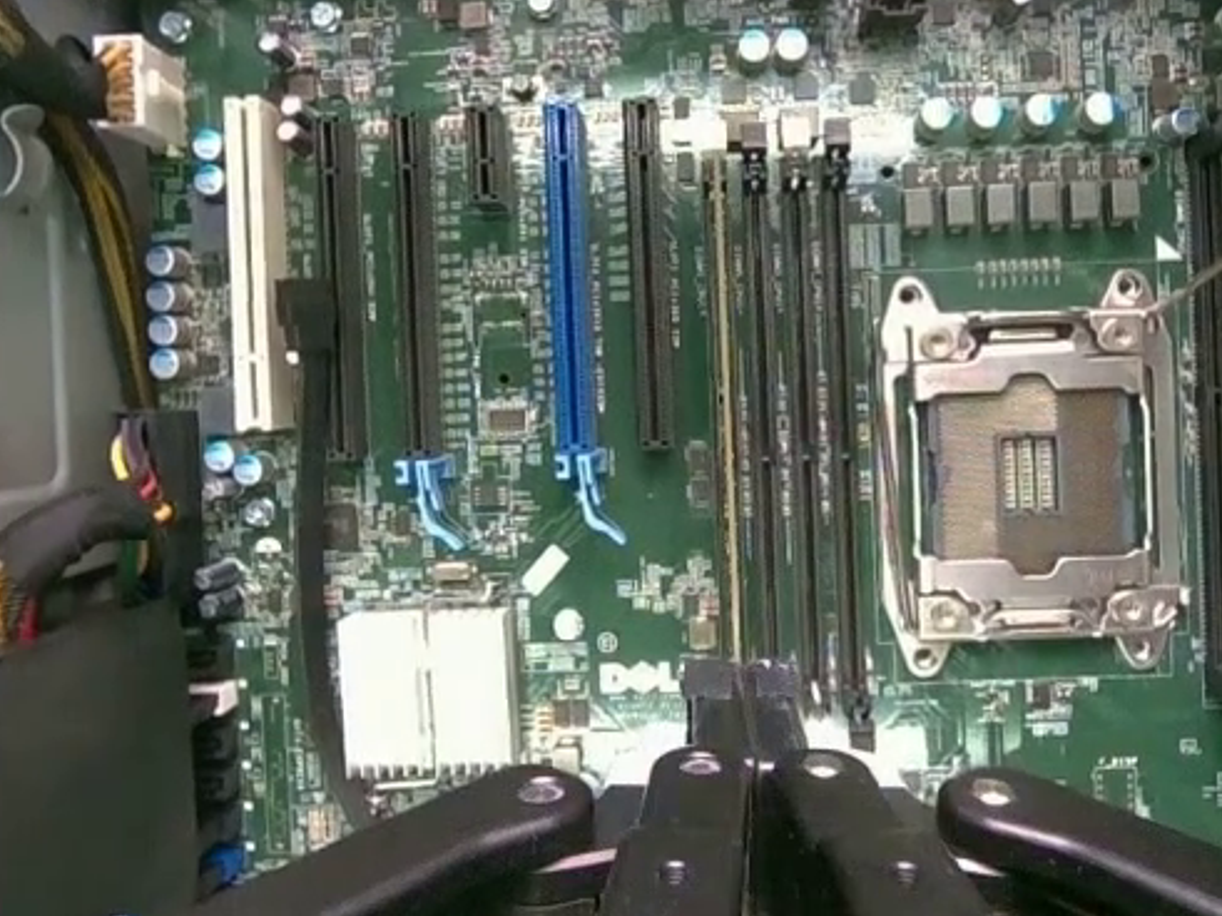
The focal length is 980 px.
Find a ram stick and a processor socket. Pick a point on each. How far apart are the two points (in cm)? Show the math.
Ram stick: pixel (722, 429), depth: about 25.7 cm
Processor socket: pixel (1034, 471), depth: about 25.3 cm
Difference in the image plane: about 8.1 cm
Depth difference = 25.7 - 25.3 = 0.4 cm
Total distance = sqrt(difference in the image plane^2 + depth difference^2) = sqrt(8.1^2 + 0.4^2) = 8.1 cm
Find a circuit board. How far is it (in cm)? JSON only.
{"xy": [479, 528], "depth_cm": 26.2}
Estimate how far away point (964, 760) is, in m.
0.256
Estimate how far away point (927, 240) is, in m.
0.255
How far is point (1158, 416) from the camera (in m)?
0.251
